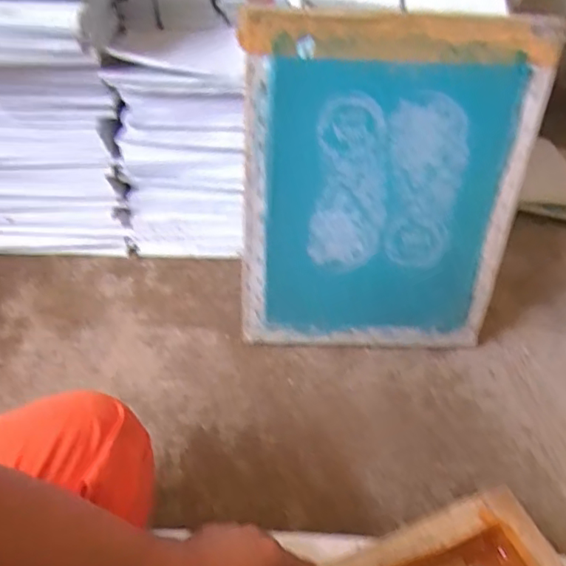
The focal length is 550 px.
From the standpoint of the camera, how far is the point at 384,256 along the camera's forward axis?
2.507ft

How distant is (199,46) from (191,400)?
491mm

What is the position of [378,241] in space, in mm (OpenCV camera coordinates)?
(131, -56, 751)

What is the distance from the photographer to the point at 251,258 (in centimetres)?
78.6

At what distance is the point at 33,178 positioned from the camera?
892mm

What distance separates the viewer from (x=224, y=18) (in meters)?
0.887

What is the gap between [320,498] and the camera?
676 millimetres

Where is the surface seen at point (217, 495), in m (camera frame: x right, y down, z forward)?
(-0.082, 0.268, 0.687)

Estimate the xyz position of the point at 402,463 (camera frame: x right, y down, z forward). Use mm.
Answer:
(156, 236, 707)

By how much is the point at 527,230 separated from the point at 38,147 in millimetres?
863

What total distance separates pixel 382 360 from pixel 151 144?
491 mm

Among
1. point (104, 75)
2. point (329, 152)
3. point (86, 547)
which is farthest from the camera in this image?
point (104, 75)

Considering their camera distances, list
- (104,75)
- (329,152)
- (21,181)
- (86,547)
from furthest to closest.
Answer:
(21,181) > (104,75) > (329,152) > (86,547)

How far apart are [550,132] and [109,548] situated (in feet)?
4.117

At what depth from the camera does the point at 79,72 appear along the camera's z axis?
75.9 cm

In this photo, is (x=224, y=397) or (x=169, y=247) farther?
(x=169, y=247)

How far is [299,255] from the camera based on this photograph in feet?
2.492

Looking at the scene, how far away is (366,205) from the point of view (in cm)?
72.7

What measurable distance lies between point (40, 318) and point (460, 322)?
0.654 m

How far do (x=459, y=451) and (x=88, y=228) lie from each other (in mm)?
687

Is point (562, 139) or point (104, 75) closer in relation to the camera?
point (104, 75)

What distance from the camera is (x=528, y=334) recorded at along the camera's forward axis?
2.887 feet
